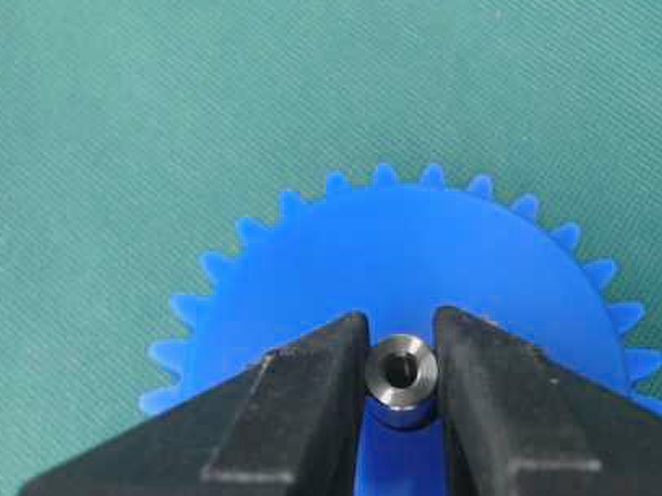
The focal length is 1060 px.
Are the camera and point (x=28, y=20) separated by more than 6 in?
yes
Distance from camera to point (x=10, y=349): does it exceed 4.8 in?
yes
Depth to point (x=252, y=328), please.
6.9 in
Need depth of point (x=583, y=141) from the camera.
8.4 in
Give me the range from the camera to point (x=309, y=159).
8.5 in
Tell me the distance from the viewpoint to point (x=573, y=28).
8.7 in
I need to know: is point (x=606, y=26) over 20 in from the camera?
no
